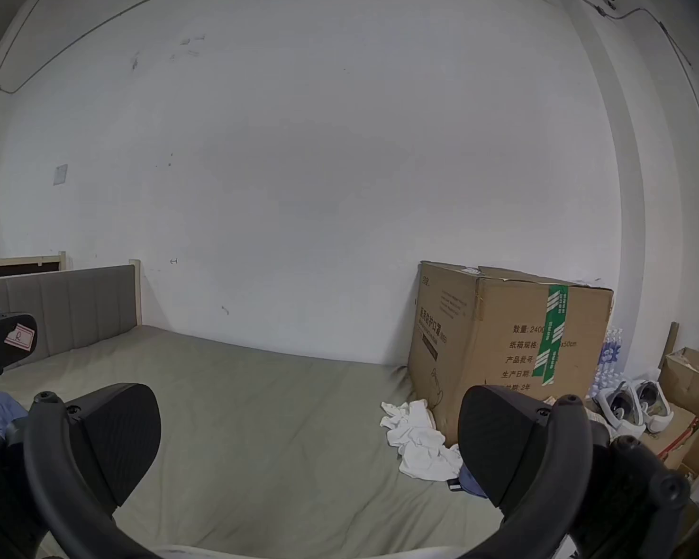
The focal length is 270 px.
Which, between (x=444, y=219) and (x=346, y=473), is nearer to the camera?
(x=346, y=473)

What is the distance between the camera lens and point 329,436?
2.248 ft

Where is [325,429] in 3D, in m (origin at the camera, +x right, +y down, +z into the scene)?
(-0.058, 0.443, 0.718)

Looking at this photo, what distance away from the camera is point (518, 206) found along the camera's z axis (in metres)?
1.16

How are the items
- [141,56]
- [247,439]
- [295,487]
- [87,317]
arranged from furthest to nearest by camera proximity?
1. [141,56]
2. [87,317]
3. [247,439]
4. [295,487]

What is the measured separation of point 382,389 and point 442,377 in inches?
12.72

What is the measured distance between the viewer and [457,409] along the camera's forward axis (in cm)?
64.1

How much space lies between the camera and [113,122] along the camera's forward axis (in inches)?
44.18

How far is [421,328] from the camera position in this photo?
109.8 cm

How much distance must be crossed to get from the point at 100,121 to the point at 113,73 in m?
0.45

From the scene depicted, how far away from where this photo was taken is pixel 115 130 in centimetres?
113.1

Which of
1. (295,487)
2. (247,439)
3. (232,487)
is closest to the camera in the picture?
(232,487)

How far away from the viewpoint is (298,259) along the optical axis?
1.22m

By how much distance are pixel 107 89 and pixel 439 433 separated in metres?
2.78

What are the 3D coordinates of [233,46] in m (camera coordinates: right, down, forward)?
(-0.630, -1.378, 1.076)

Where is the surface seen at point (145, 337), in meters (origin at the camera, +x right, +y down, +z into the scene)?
(-1.036, 0.320, 1.101)

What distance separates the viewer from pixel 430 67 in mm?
1079

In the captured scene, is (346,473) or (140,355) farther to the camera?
(140,355)

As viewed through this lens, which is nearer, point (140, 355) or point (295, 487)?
point (295, 487)

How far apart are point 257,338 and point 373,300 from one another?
1.967 feet

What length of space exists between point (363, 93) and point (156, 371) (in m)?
1.55

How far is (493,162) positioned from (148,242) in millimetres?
1890

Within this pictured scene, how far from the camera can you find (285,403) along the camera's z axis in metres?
0.82
